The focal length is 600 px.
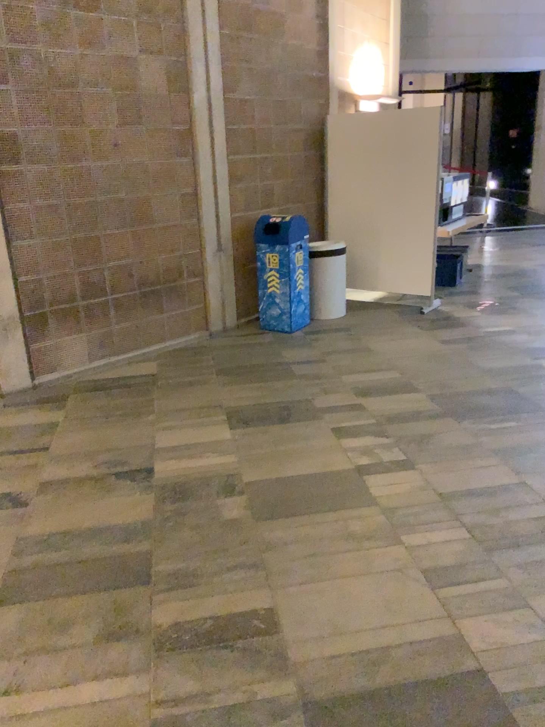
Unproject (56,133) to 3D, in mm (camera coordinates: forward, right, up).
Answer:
(4238, -1511, 1563)

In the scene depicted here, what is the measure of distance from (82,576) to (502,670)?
62.7 inches

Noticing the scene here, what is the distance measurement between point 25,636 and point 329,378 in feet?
9.08

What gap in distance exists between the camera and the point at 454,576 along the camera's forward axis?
2.34 m

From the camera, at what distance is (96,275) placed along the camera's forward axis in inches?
185

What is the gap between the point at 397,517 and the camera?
9.00 ft

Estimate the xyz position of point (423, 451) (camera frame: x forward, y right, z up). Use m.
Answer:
(3.32, 0.84, -0.53)

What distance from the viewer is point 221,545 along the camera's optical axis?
2594 mm

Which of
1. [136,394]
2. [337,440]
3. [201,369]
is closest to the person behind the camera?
[337,440]

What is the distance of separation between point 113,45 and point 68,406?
8.68 feet

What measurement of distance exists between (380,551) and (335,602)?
37 centimetres

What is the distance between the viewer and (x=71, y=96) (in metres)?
4.26

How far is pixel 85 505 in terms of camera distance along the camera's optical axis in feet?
9.64

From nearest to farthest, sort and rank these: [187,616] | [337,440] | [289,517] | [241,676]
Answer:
[241,676] → [187,616] → [289,517] → [337,440]

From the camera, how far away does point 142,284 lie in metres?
4.98

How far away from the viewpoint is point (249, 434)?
3611 millimetres

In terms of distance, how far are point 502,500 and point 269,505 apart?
109 cm

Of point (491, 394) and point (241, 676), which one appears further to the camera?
point (491, 394)

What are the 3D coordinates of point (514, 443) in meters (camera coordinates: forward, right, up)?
(3.34, 1.35, -0.49)

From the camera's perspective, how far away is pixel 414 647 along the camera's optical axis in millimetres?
2016

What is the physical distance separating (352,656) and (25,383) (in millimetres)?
3314

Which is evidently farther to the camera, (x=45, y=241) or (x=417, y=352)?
(x=417, y=352)

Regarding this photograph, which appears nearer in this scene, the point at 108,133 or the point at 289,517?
the point at 289,517
